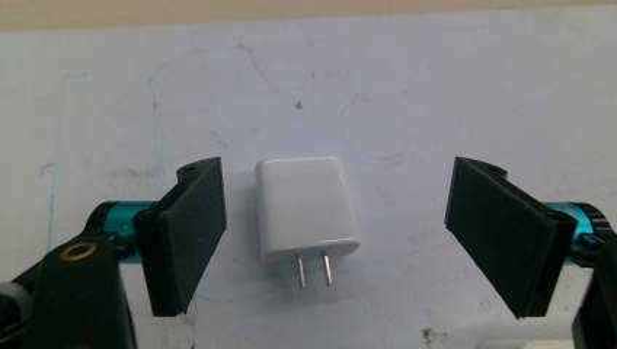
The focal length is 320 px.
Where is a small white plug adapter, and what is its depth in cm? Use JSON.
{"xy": [307, 215], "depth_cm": 14.9}
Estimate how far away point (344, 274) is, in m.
0.165
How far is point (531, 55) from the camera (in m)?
0.285
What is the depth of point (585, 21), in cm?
32.9
